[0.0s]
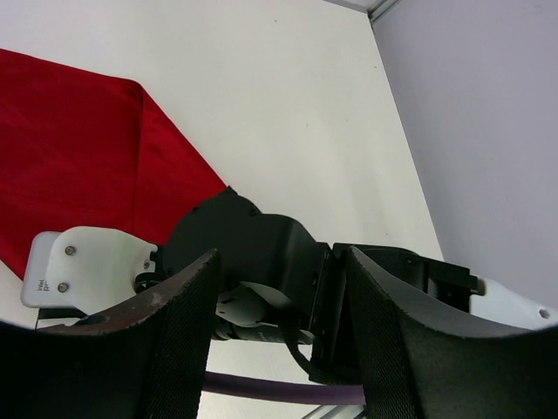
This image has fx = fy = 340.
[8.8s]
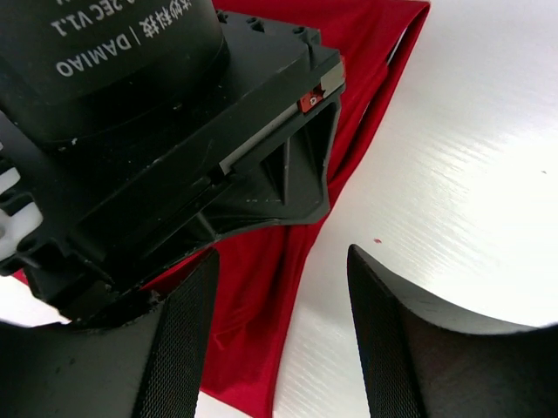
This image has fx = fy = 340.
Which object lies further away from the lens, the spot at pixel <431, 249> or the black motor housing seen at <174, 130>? the spot at pixel <431, 249>
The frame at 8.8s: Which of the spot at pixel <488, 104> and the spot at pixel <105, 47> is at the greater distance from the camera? the spot at pixel <488, 104>
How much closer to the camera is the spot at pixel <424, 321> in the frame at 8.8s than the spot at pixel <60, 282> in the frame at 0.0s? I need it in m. 0.106 m
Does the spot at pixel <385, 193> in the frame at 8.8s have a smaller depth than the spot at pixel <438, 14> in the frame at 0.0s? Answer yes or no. yes
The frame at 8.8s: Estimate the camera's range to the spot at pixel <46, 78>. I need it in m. 0.064 m
